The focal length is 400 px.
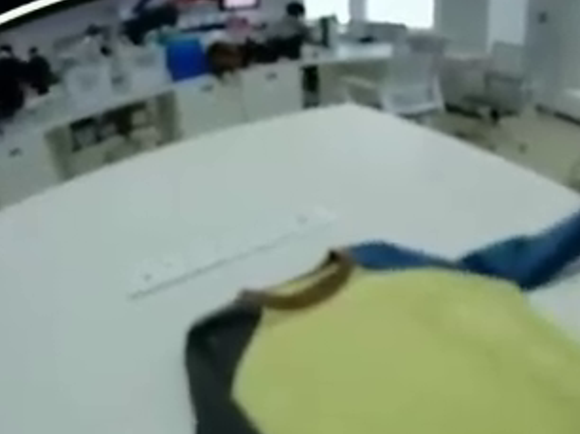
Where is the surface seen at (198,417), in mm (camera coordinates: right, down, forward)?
(-79, 154, 286)

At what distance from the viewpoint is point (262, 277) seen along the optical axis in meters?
0.467

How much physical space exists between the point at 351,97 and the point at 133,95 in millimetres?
1247

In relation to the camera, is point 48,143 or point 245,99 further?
point 245,99

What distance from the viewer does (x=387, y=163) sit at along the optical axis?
0.746 meters

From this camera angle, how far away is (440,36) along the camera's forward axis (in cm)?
221.8

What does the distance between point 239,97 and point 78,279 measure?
1964mm

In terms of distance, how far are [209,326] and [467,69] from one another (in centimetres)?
348.0

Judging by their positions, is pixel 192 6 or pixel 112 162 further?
pixel 192 6

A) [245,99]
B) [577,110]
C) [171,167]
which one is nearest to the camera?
[171,167]

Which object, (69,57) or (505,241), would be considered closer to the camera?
(505,241)

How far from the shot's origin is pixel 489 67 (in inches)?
122.51

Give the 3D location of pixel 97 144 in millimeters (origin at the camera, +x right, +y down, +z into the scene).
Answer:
(-2114, -855, 4026)

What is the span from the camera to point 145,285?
0.480 metres

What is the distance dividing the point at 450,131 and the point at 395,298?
3.265 meters

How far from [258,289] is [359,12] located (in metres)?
5.921

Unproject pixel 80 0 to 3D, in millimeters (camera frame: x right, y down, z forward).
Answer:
(-3049, -3154, 4542)

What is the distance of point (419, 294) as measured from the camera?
402 mm

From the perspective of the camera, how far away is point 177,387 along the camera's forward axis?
334mm

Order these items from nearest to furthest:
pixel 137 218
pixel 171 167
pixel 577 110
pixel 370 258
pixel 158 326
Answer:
1. pixel 158 326
2. pixel 370 258
3. pixel 137 218
4. pixel 171 167
5. pixel 577 110

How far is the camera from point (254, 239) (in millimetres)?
543

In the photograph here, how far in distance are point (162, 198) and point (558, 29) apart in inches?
187.67

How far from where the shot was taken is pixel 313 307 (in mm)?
403
